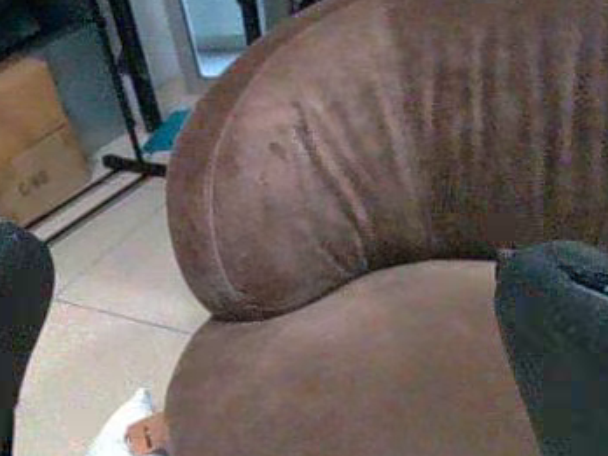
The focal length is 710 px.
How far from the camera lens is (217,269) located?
87.4cm

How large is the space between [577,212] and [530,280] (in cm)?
82.6

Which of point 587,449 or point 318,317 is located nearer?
point 587,449

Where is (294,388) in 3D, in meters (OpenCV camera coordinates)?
(-0.011, 0.171, 0.767)

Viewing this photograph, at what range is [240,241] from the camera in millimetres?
865

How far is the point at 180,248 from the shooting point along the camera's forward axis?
883mm

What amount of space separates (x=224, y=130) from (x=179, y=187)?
0.295 ft

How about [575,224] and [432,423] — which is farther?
[575,224]

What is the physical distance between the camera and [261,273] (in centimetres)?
88.8

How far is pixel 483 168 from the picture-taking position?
900mm

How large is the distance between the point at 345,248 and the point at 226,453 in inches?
12.77

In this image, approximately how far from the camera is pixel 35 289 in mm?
91

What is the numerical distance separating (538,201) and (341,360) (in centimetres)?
30.9

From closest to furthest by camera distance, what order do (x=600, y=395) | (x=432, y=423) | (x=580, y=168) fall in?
(x=600, y=395), (x=432, y=423), (x=580, y=168)

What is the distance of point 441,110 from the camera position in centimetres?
90.0

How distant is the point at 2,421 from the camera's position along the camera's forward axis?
7.8 cm

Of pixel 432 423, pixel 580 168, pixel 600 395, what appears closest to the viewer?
pixel 600 395

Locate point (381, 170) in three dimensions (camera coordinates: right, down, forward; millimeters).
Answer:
(97, -73, 923)

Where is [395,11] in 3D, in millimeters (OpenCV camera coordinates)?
(114, -274, 915)

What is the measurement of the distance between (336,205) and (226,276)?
0.550 ft

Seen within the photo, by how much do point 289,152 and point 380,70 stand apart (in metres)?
0.16

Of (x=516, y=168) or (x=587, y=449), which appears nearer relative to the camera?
(x=587, y=449)

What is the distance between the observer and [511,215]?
2.979 feet
